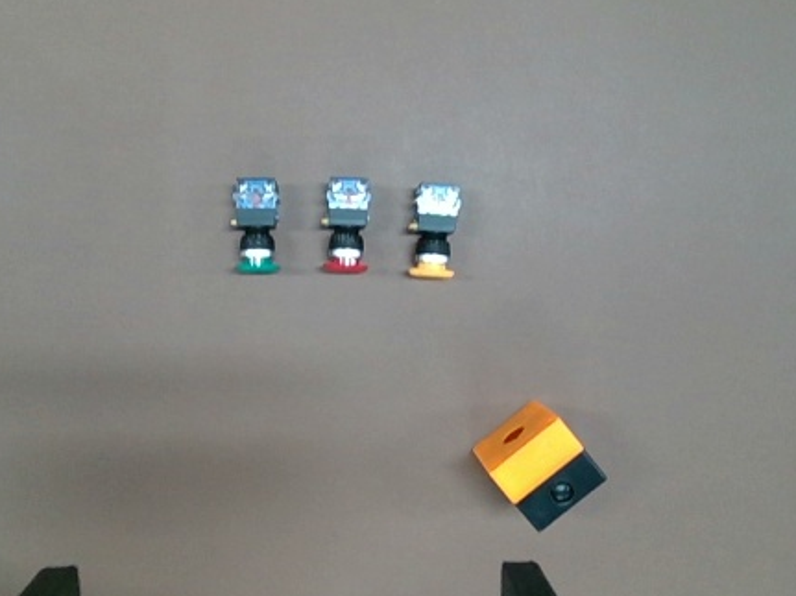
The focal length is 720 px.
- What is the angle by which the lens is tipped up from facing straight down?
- 6 degrees
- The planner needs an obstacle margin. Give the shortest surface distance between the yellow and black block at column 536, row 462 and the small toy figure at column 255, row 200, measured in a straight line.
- 22.4 centimeters
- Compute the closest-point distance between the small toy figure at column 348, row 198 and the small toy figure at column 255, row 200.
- 3.7 centimeters
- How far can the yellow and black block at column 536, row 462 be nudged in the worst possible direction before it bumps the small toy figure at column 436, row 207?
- 12.6 centimeters
